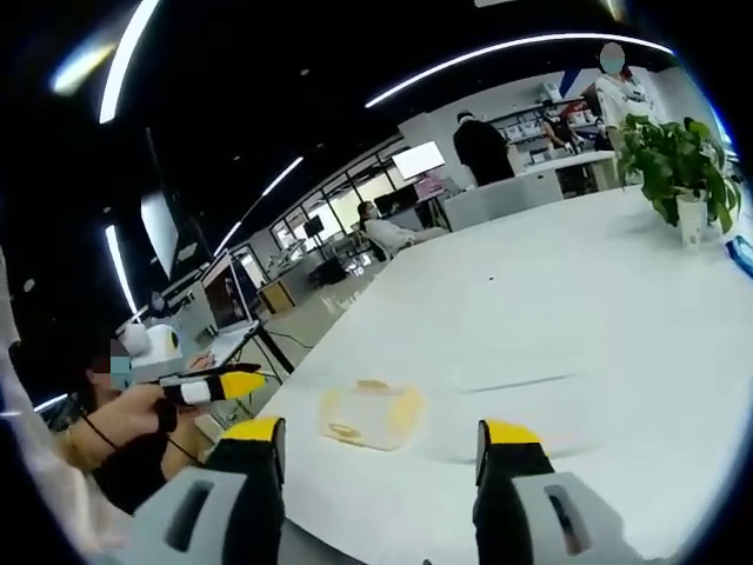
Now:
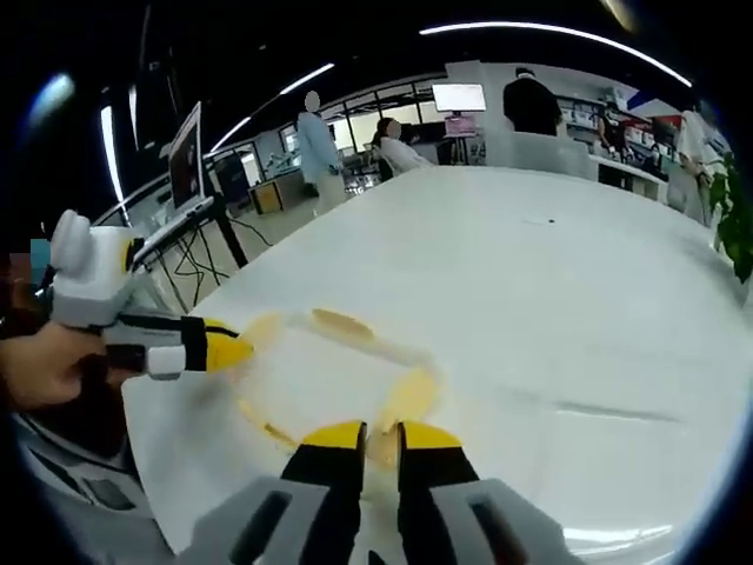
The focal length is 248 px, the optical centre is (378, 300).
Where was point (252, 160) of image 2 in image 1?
[251, 262]
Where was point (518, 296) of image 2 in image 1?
[458, 345]
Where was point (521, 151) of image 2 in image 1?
[476, 208]
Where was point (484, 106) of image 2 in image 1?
[442, 160]
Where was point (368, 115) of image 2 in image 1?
[346, 196]
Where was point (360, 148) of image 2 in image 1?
[348, 230]
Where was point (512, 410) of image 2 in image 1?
[452, 399]
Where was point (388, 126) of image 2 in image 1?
[367, 210]
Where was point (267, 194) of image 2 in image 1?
[275, 293]
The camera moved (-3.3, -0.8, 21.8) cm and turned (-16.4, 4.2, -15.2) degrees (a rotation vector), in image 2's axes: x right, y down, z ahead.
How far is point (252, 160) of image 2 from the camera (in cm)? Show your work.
Same point in image 1: (251, 262)
Lens distortion: too large to triangulate
Depth by eye ≈ 461.2 cm
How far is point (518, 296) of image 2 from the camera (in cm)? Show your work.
Same point in image 1: (458, 345)
Lens distortion: too large to triangulate
Depth by eye ≈ 20.8 cm
